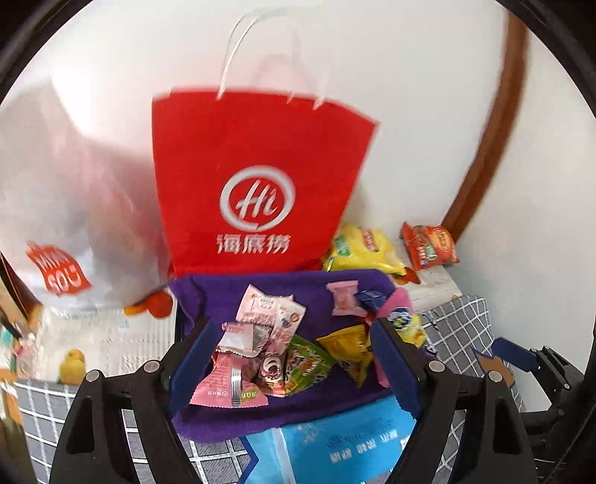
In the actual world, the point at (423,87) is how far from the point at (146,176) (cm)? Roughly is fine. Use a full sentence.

distance from the point at (423,87) to the point at (146,176) is roughly 48 centimetres

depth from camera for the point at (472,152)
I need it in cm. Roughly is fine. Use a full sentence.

The point at (472,152) is at a depth of 40 centimetres.

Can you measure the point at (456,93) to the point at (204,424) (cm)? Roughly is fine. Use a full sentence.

The point at (456,93) and the point at (204,424) are 65 centimetres apart.

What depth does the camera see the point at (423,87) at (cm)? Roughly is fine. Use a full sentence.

The distance between the lens and the point at (423,87) is 27 centimetres.

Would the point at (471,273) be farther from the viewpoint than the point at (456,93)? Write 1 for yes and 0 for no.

1

